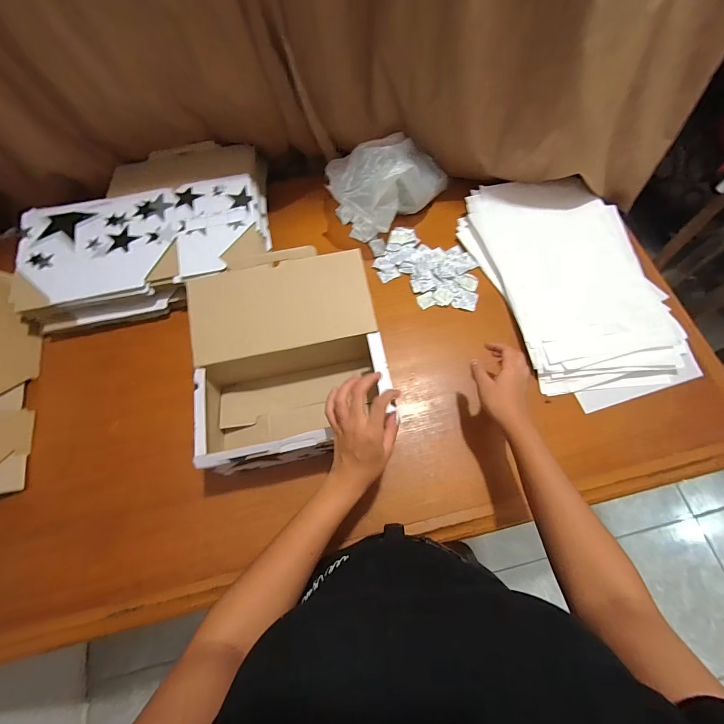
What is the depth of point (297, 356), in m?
0.519
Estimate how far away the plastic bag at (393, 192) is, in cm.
68.1
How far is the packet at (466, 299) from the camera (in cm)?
65.7
